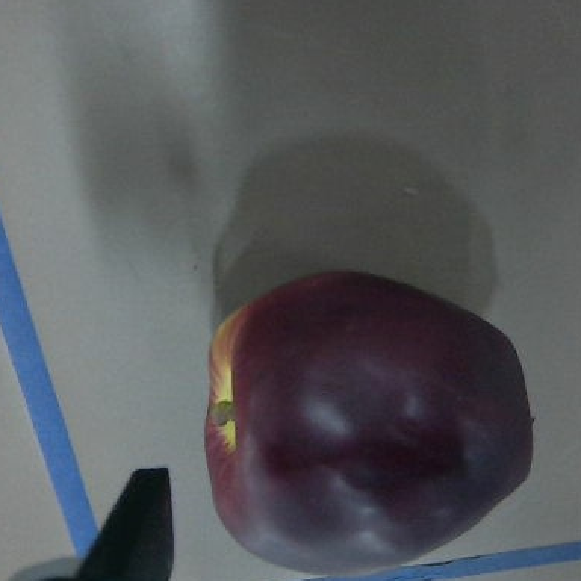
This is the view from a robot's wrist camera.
Judging by the wrist camera, the tool tip reaches alignment with the red apple by moving up.
